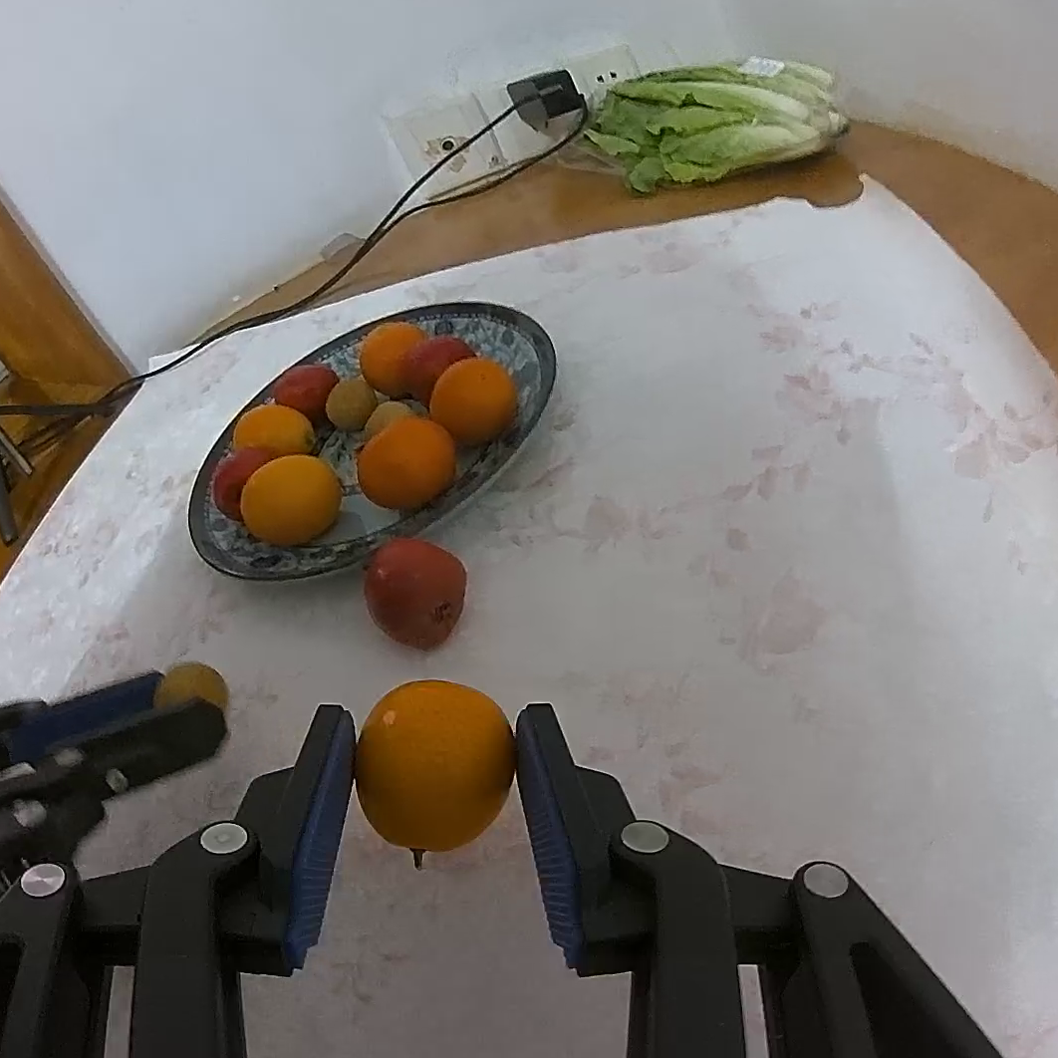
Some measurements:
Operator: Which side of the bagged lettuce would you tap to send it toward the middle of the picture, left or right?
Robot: right
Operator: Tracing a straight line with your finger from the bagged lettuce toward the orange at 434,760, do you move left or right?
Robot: left
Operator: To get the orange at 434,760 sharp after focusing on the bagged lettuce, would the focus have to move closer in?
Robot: yes
